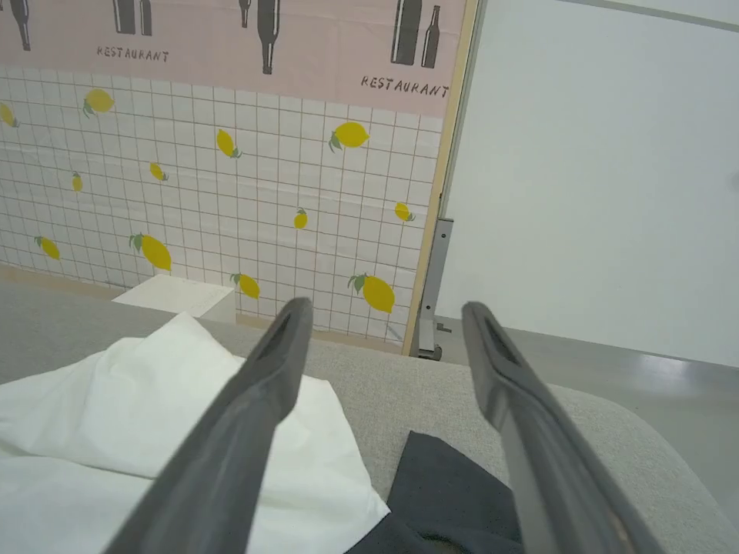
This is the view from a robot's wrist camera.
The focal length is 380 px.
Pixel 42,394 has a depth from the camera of 0.279 m.
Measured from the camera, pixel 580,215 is 0.981 m away.
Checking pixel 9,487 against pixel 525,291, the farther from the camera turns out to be pixel 525,291.
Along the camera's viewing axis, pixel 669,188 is 0.921 m out.
